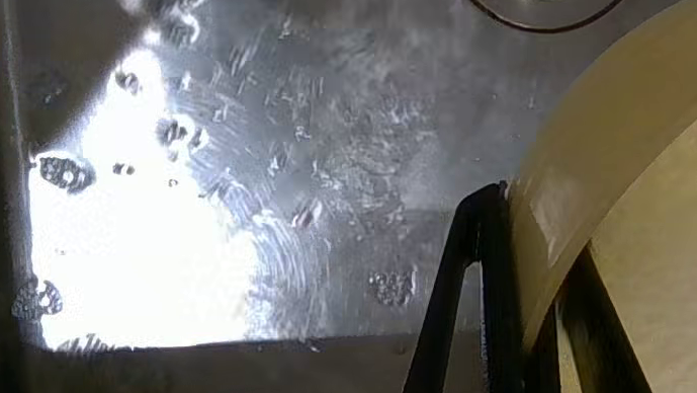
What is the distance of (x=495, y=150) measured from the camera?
33.0 centimetres

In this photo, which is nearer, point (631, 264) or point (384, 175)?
point (631, 264)

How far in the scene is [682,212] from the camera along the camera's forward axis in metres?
0.147

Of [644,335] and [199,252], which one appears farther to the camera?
[199,252]

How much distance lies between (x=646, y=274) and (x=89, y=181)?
24.7 centimetres

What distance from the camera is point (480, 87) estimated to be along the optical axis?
0.323 meters

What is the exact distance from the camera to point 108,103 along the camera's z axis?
1.006 ft

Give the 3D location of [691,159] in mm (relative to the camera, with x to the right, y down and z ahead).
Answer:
(78, -9, 142)

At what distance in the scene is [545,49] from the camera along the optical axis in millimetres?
322

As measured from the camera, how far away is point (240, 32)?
306 mm

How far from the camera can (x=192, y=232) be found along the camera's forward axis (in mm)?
320

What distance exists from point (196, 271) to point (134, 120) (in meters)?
0.074

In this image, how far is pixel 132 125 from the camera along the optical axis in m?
0.309

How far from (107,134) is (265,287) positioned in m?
0.099

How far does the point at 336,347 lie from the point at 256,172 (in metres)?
0.098

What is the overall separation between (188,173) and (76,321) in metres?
0.086

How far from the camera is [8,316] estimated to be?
0.307m

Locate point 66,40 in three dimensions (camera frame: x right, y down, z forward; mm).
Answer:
(-117, -65, 300)

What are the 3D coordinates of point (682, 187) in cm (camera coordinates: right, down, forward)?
(7.8, -0.2, 14.5)

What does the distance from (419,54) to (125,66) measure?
0.427 feet

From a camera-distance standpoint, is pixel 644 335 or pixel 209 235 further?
pixel 209 235
